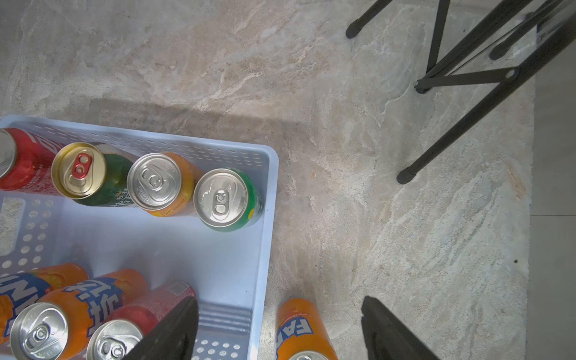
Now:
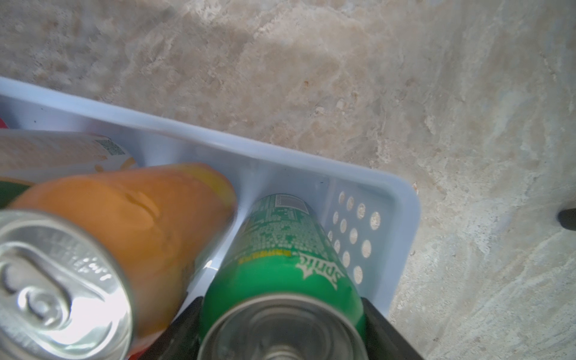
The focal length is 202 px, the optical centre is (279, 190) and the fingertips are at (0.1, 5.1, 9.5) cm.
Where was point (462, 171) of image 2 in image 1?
[336, 161]
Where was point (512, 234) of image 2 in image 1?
[376, 192]
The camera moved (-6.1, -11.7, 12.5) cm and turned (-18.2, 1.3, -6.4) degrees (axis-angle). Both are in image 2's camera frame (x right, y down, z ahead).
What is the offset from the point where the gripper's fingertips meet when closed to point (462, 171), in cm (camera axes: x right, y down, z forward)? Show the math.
Match in image 1: (336, 161)
Lens distortion: small
Without the rotation = (336, 161) rotated by (18.2, -1.3, 6.4) degrees = (343, 98)
Parallax in x = 343 - 462 = -119 px
Pixels from centre = 343 - 279 = 64 px
Depth = (focal length · move right - pixels from centre · move ahead) / parallax = (202 · (-6.1) - 64 · 12.5) / (-119) = (-1232.2 - 800) / (-119) = -2032.2 / (-119) = 17.1 cm
Right of the camera ≈ 15.6 cm
Down from the camera ≈ -1.5 cm
From the fingertips = (right, down, depth) - fingertips = (15.6, -1.5, 17.1) - (0.1, 5.1, 9.5) = (15.5, -6.6, 7.6) cm
If I closed now, would that point be between the fingertips? no
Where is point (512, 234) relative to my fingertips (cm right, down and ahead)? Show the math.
Match in image 1: (376, 192)
Lens distortion: small
Without the rotation = (376, 192) rotated by (18.2, -1.3, 6.4) degrees = (377, 137)
Parallax in x = 377 - 512 = -135 px
Pixels from centre = 377 - 279 = 98 px
Depth = (focal length · move right - pixels from centre · move ahead) / parallax = (202 · (-6.1) - 98 · 12.5) / (-135) = (-1232.2 - 1225) / (-135) = -2457.2 / (-135) = 18.2 cm
Right of the camera ≈ 21.1 cm
Down from the camera ≈ 3.6 cm
From the fingertips = (right, down, depth) - fingertips = (21.1, 3.6, 18.2) - (0.1, 5.1, 9.5) = (21.0, -1.5, 8.7) cm
If I closed now, would that point be between the fingertips? no
